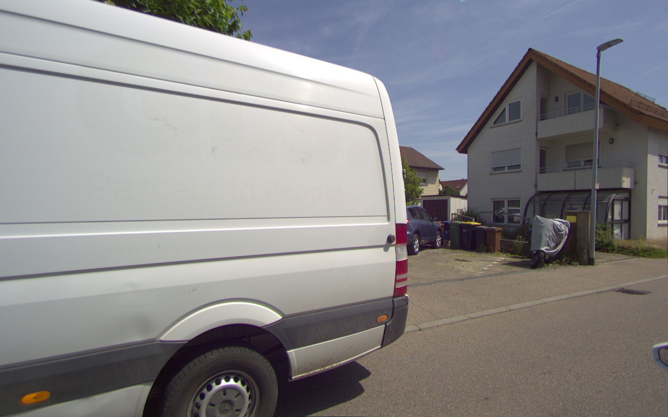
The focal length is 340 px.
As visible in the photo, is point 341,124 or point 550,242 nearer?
point 341,124

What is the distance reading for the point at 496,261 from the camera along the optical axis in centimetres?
989

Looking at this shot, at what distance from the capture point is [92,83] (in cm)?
178

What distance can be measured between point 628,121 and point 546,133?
3283mm

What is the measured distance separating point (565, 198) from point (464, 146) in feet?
23.9

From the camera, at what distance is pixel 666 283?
25.1 ft

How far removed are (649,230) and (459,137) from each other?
1050cm

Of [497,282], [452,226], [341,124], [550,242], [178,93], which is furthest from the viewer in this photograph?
[452,226]

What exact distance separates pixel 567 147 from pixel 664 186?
4632 millimetres

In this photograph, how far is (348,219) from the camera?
2.55 metres

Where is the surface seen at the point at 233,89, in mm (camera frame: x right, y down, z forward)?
(-647, -733, 2155)

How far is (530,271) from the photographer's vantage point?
27.5 ft

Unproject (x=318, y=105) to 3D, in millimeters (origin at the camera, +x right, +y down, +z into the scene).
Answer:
(-130, -729, 2464)

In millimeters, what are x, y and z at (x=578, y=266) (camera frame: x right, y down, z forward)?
(6696, 1468, 9498)

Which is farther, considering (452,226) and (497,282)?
(452,226)

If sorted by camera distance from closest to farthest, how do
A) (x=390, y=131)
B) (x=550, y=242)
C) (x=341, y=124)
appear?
(x=341, y=124), (x=390, y=131), (x=550, y=242)

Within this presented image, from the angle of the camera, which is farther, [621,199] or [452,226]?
[621,199]

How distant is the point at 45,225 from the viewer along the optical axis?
5.36ft

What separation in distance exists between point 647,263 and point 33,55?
14260mm

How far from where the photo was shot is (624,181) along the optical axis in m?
15.7

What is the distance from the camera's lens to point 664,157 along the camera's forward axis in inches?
676

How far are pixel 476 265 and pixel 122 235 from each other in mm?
8966

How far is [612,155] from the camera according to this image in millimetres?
16571
